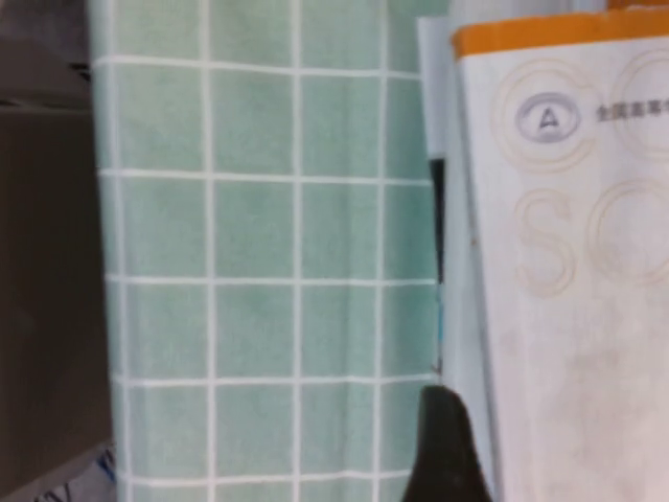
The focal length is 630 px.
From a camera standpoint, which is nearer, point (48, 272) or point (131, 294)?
point (131, 294)

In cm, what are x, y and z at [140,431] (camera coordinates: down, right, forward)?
(8.3, -8.9, 30.6)

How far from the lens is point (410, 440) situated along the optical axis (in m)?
0.327

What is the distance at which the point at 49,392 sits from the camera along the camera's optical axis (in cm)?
59.0

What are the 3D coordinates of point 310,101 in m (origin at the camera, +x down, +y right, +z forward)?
(-0.073, -0.007, 0.295)

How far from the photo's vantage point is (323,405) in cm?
31.8

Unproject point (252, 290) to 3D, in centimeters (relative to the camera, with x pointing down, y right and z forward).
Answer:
(1.6, -3.6, 30.7)

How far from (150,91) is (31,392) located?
1.314ft

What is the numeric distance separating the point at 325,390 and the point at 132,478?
0.102m

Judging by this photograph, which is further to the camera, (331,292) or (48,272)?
(48,272)

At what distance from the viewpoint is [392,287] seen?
318 mm

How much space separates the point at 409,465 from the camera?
0.329 meters

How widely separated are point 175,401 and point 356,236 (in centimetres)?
11.9

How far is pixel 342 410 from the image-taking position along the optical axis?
320 mm

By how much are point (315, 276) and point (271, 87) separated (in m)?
0.092

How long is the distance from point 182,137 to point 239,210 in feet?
0.139

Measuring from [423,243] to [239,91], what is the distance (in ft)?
0.381

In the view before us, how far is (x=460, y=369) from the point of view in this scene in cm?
23.6

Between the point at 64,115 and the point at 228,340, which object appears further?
the point at 64,115

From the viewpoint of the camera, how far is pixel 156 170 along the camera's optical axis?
29.1 cm

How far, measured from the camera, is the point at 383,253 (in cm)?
31.6
